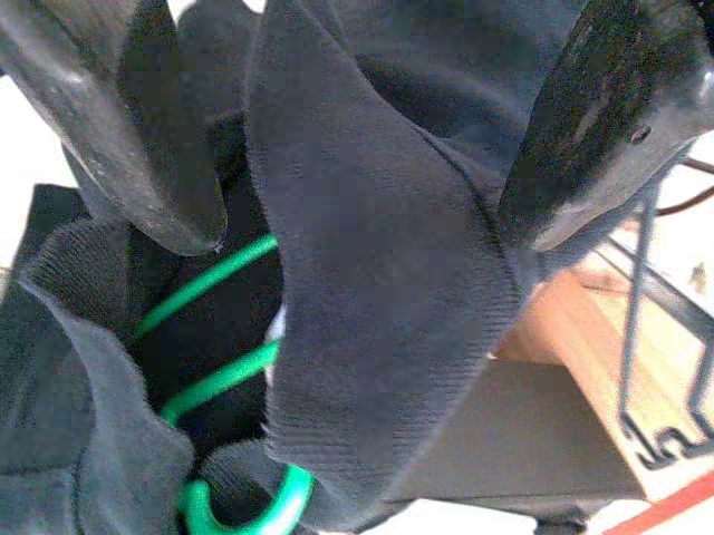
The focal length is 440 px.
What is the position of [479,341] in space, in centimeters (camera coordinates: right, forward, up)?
(2.8, 10.0, -1.5)

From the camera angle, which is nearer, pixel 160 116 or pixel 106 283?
pixel 160 116

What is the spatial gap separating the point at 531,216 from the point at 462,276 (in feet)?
0.08

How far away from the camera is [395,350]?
0.320 feet

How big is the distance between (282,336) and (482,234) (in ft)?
0.17

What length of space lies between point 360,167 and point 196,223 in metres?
0.04

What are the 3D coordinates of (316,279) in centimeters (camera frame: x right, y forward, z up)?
(-0.9, 9.8, -0.1)

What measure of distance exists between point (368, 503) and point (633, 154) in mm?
78

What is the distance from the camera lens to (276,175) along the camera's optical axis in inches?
4.09

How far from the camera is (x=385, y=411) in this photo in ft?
0.30

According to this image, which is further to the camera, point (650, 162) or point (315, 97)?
point (315, 97)

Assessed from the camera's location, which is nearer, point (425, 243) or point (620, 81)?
point (620, 81)

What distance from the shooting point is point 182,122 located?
7.2cm

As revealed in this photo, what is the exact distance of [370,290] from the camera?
102 mm

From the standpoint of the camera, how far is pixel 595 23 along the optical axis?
0.217 ft

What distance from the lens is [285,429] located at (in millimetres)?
85

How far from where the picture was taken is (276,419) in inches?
3.37

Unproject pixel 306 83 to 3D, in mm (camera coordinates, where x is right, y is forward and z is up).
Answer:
(-12, 113, 50)

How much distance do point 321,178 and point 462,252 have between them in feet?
0.12

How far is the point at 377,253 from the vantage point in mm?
105

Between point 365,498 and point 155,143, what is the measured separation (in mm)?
76
